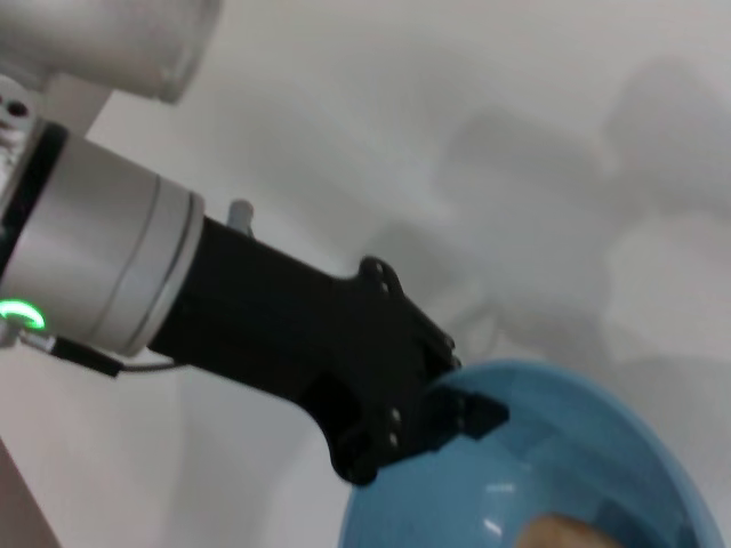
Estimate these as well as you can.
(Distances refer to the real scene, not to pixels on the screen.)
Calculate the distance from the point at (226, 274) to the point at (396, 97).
approximately 29.0 centimetres
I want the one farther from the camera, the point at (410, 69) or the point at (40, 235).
the point at (410, 69)
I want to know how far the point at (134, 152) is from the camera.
approximately 62.9 centimetres
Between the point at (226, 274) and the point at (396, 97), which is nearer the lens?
the point at (226, 274)
